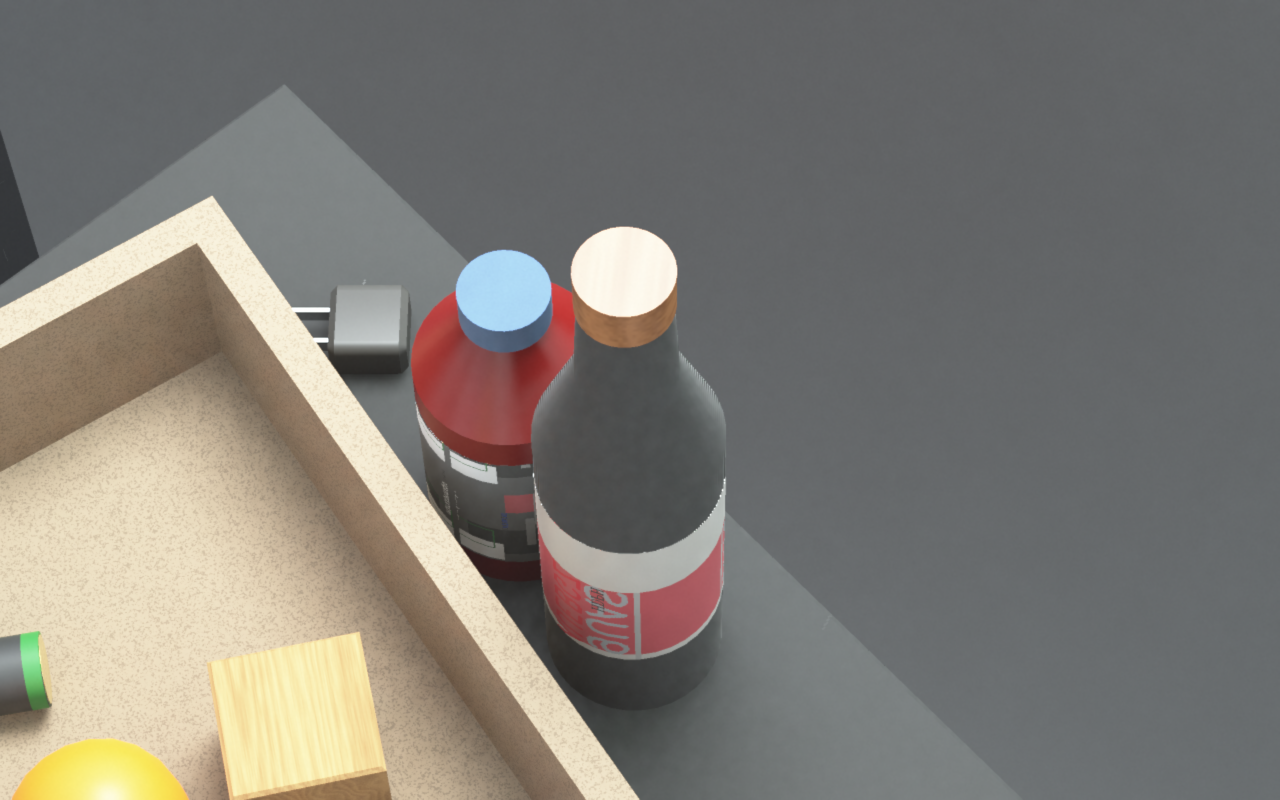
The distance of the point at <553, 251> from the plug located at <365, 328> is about 0.93 meters.
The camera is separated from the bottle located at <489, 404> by 1.09 meters.
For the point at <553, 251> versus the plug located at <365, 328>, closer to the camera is the plug located at <365, 328>.
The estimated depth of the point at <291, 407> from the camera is 1.16 meters.
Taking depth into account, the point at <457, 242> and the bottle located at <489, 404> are 1.05 meters apart.
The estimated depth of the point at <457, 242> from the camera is 2.14 meters.
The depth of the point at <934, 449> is 2.06 meters.
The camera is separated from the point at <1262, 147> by 2.16 meters.
